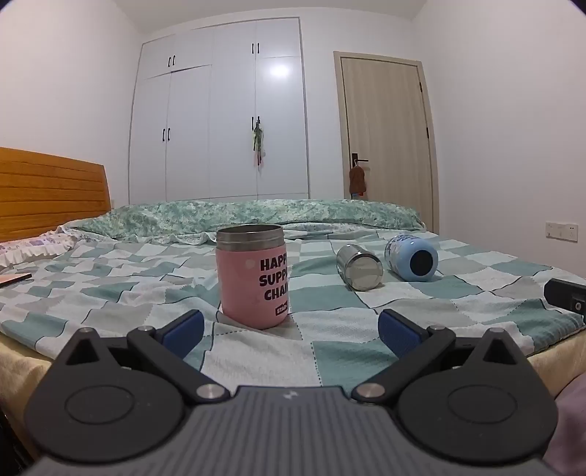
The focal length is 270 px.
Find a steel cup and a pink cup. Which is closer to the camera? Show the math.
Steel cup: at (360, 267), depth ≈ 42.4 cm
Pink cup: at (253, 276), depth ≈ 28.4 cm
Compare the depths: 28.4 < 42.4
Closer: pink cup
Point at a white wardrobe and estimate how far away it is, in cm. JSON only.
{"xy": [220, 121], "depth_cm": 224.0}
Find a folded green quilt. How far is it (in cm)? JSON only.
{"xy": [256, 216], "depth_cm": 116.9}
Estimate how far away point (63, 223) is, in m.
1.298
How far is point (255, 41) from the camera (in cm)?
213.9
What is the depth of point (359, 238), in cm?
103.9
